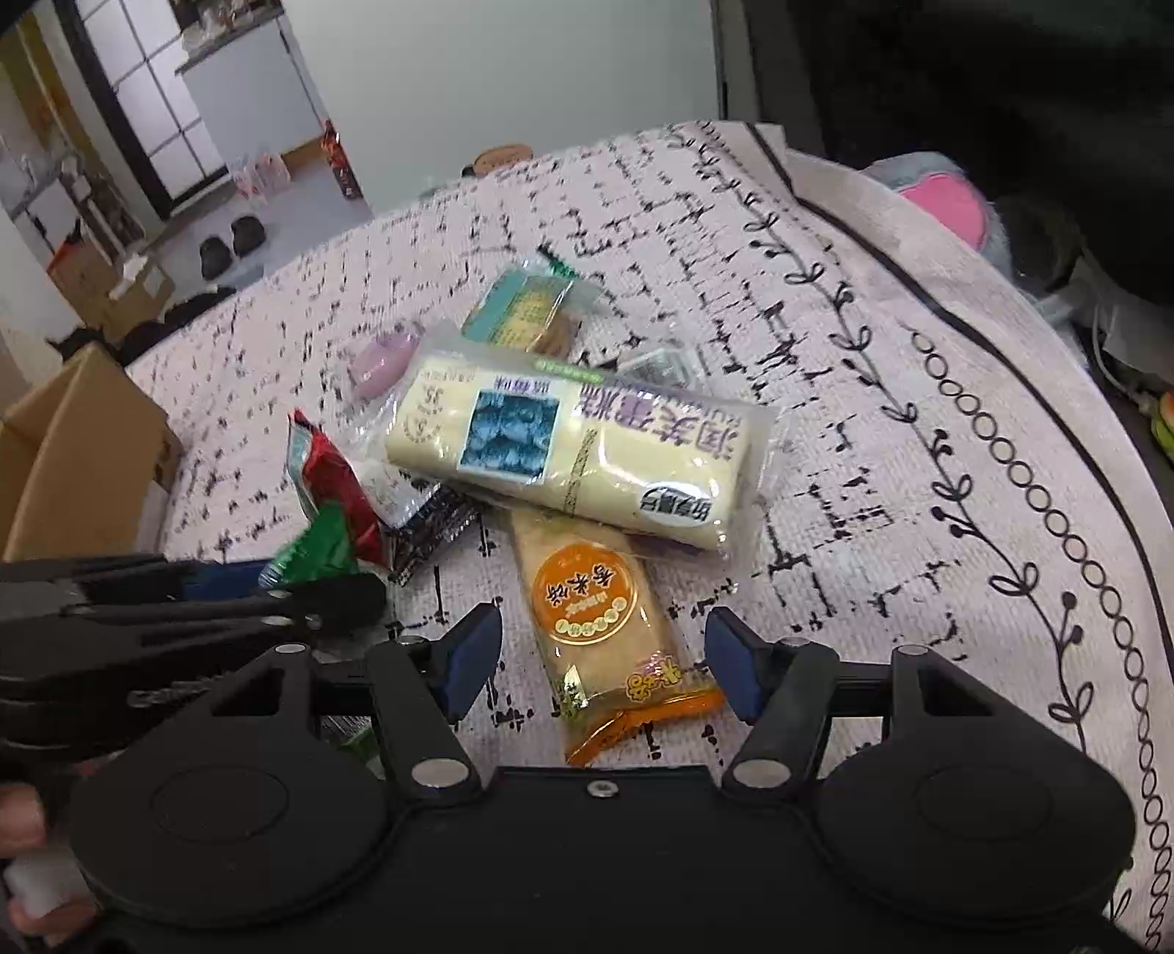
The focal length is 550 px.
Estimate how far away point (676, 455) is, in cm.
15.1
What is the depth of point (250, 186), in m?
1.681
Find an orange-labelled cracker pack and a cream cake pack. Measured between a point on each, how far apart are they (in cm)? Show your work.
Orange-labelled cracker pack: at (602, 616), depth ≈ 15.4 cm
Cream cake pack: at (572, 448), depth ≈ 15.8 cm
Difference in the image plane ≈ 4.9 cm
Depth difference = 15.8 - 15.4 = 0.4 cm
Total distance = √(difference in the image plane² + depth difference²) = √(4.9² + 0.4²) = 4.9 cm
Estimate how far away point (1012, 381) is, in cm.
16.7
